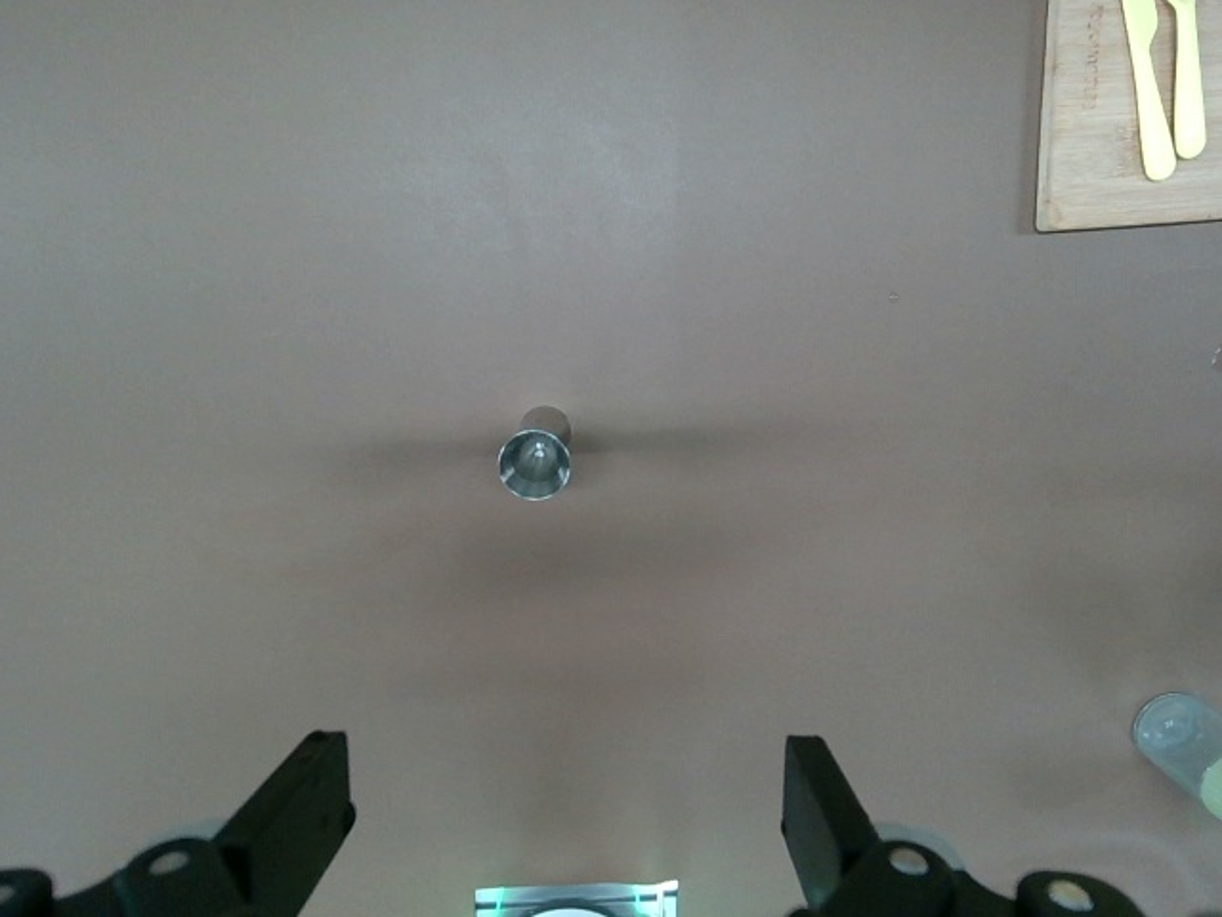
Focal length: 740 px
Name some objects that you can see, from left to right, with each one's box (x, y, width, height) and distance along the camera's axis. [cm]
1. small metal cup: [498, 407, 73, 94], 51.3 cm
2. wooden cutting board: [1037, 0, 185, 231], 54.5 cm
3. yellow knife: [1121, 0, 55, 181], 54.0 cm
4. clear plastic bottle: [1132, 693, 90, 125], 67.5 cm
5. yellow knife: [1169, 0, 38, 159], 53.5 cm

